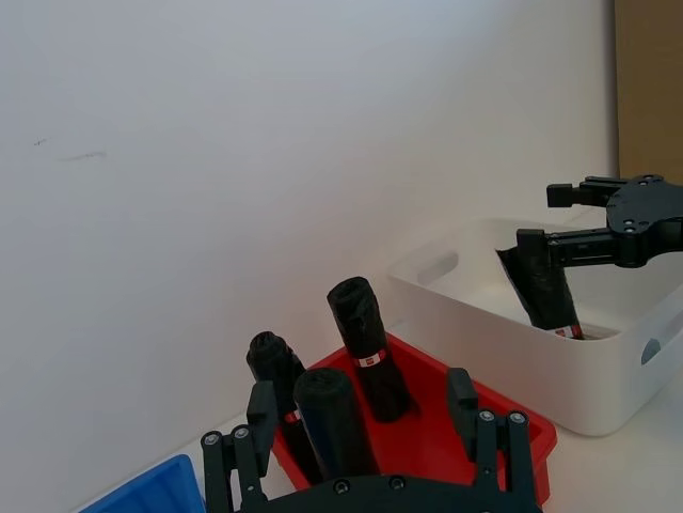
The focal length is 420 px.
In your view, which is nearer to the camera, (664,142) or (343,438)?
(343,438)

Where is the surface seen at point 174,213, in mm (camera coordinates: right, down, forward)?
(-187, -41, 464)

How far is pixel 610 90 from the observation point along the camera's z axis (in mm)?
773

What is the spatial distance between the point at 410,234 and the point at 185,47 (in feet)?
1.230

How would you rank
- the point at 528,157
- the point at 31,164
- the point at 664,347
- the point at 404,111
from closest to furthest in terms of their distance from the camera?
the point at 664,347, the point at 31,164, the point at 404,111, the point at 528,157

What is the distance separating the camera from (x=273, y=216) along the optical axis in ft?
1.705

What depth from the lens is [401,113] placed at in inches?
22.78

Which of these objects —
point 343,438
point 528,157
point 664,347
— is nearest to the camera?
point 343,438

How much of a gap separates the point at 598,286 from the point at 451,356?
200 millimetres

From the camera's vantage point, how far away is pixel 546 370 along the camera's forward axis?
36.3 centimetres

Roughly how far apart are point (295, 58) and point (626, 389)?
1.559 ft

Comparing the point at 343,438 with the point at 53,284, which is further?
the point at 53,284

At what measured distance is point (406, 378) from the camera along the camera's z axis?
0.462m

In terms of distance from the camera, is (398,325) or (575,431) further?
(398,325)

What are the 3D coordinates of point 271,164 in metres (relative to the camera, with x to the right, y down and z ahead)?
(-0.087, -0.103, 0.506)

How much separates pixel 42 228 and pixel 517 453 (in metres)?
0.450

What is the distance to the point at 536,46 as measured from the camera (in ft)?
2.195

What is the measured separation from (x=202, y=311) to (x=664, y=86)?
793mm

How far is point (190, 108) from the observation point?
453 millimetres

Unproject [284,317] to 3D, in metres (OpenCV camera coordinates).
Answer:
(-0.078, 0.089, 0.553)

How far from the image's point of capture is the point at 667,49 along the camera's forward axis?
66.1 cm

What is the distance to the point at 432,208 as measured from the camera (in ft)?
2.079

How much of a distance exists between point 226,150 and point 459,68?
361mm
